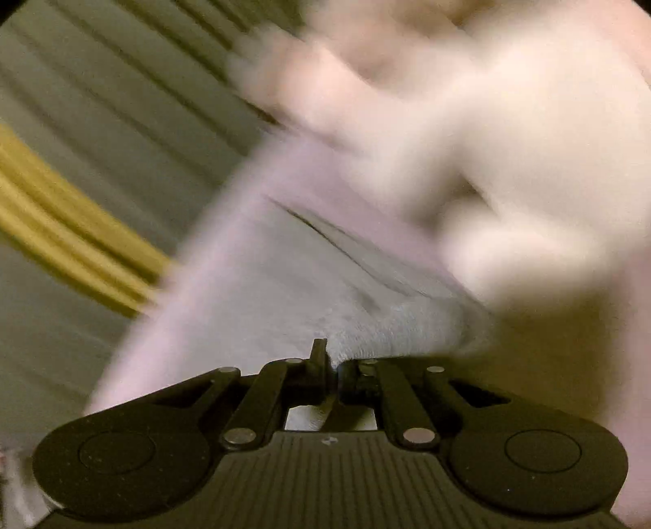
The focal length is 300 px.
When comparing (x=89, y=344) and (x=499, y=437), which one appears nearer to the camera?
(x=499, y=437)

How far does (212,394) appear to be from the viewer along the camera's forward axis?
0.235ft

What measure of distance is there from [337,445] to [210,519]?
0.030 meters

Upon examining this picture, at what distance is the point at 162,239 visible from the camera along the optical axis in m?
1.197

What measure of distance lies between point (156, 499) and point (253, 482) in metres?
0.018

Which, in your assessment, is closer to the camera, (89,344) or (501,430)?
(501,430)

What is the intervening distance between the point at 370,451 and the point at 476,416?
0.028 metres

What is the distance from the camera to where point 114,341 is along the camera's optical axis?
3.478 ft

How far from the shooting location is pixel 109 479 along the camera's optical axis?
0.034 meters

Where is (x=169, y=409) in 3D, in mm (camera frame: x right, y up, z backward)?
(-38, -33, -61)

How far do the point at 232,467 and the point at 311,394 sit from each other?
4.7 cm

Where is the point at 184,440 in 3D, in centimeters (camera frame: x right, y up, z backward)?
(-3.0, -3.5, -5.1)

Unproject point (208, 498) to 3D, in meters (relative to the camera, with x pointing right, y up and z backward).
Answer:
(-0.019, -0.038, -0.037)

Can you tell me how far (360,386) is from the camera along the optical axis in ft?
0.288

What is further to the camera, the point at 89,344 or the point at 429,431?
the point at 89,344

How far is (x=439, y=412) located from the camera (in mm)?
67

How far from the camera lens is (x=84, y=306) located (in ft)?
3.084

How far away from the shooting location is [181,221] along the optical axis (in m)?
1.220

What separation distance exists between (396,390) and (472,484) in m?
0.037

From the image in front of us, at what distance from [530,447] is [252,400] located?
0.067 meters

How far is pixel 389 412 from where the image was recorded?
6.5 cm
